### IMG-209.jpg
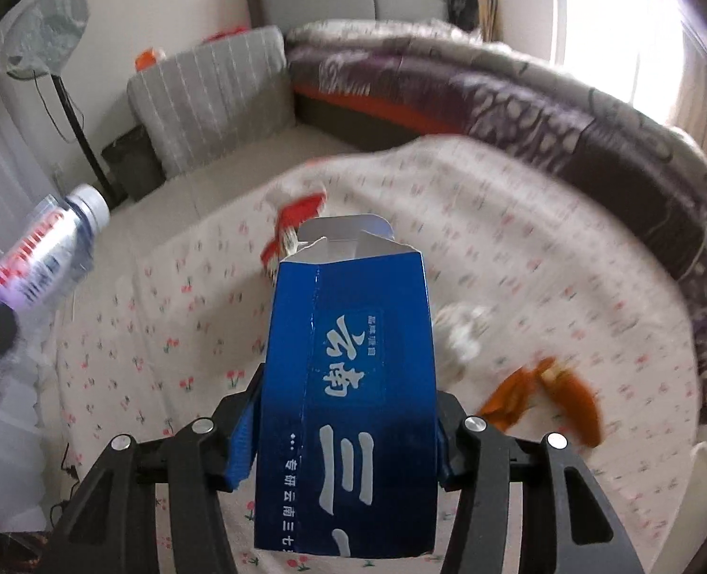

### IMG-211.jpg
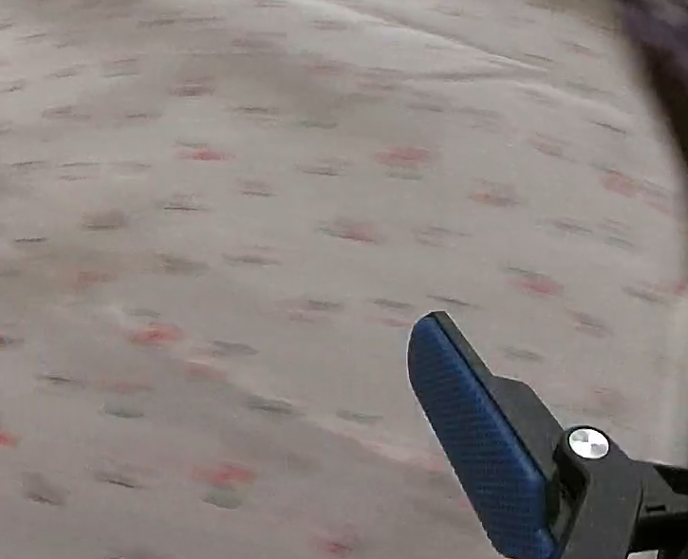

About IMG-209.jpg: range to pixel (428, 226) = 11 inches
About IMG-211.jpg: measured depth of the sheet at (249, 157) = 10 inches
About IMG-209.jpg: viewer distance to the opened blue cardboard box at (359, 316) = 4 inches
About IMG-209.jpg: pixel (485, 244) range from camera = 10 inches
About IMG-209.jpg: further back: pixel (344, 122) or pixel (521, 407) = Pixel (344, 122)
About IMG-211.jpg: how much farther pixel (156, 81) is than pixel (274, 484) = 3 inches
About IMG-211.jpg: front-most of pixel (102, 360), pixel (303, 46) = Pixel (102, 360)
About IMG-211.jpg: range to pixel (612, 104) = 11 inches
